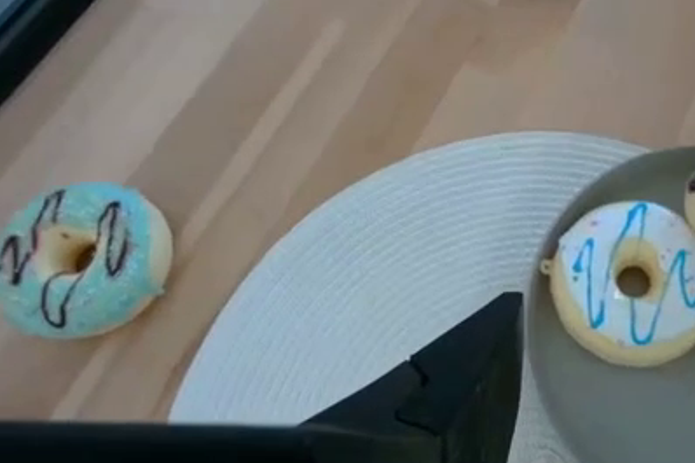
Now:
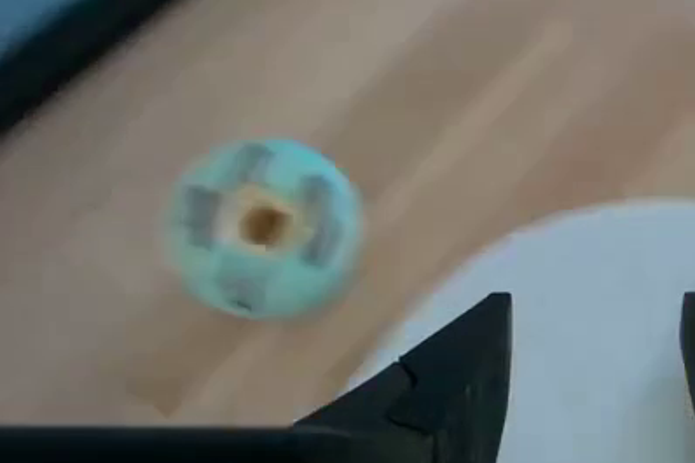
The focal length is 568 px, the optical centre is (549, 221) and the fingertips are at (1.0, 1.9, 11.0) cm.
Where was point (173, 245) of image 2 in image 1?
out of view
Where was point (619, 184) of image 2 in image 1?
[409, 141]
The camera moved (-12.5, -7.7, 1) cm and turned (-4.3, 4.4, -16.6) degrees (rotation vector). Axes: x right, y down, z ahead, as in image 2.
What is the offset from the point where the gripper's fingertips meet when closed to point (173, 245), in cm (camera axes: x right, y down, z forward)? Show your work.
Same point in image 1: out of view, so can't triangulate
Estimated depth ~ 24.3 cm
Right of the camera ~ -16.3 cm
Down from the camera ~ 1.0 cm
Offset = (right, down, depth) - fingertips = (-16.3, 1.0, 24.3) - (1.0, 1.9, 11.0) = (-17.3, -0.9, 13.3) cm
Between the fingers? no
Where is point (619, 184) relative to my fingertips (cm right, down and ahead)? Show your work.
Same point in image 1: (409, 141)
Lens distortion: small
With the camera's turn undone = (409, 141) rotated by (4.3, -4.4, 16.6) degrees = (396, 51)
Shift in x = 396 - 619 = -223 px
Pixels from centre = 396 - 549 = -153 px
Depth = (focal length * move right - pixels from centre * move ahead) / shift = (568 * (-12.5) - (-153) * 1) / (-223) = (-7100 - (-153)) / (-223) = -6947 / (-223) = 31.2 cm
Right of the camera = (x - centre x) * depth / focal length = (619 - 549) * 31.2 / 568 = 3.8 cm
Down from the camera = (y - centre y) * depth / focal length = (184 - 221) * 31.2 / 568 = -2.0 cm
Offset = (right, down, depth) - fingertips = (3.8, -2.0, 31.2) - (1.0, 1.9, 11.0) = (2.8, -3.9, 20.2) cm
Between the fingers? no
